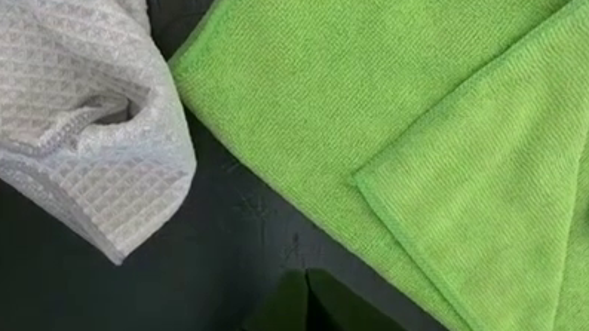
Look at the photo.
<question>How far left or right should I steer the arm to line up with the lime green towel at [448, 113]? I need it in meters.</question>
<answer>From here, 0.092 m to the right.</answer>
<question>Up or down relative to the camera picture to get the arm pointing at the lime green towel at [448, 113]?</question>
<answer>It's up.</answer>
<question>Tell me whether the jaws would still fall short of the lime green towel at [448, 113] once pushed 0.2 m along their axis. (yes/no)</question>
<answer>No.</answer>
